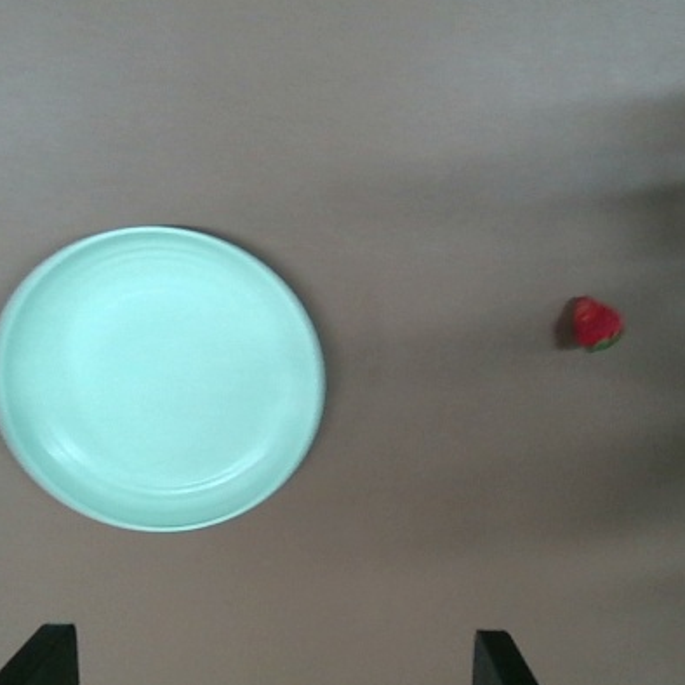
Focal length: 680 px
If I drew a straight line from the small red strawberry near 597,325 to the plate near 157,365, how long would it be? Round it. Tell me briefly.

29 centimetres

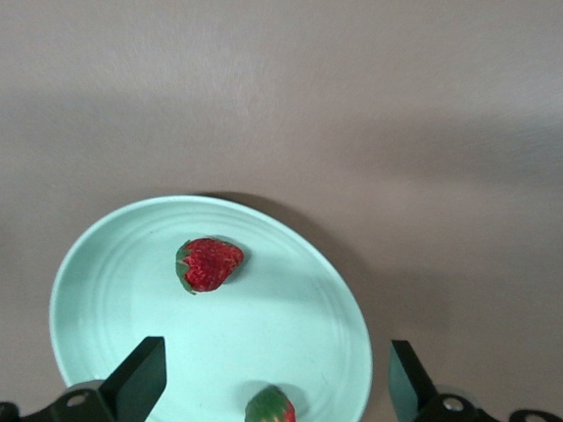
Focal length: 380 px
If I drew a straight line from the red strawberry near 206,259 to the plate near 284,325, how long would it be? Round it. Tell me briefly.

7 centimetres

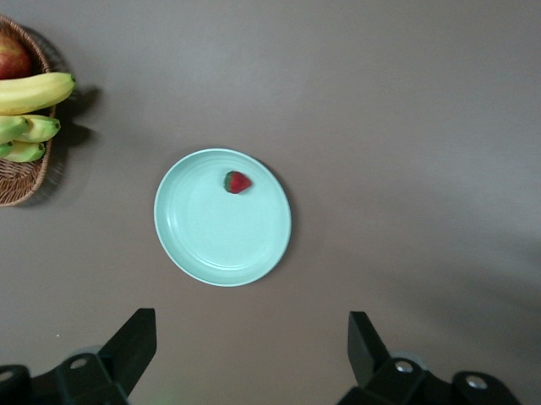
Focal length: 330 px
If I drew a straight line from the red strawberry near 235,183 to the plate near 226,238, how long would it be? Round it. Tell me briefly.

9 centimetres

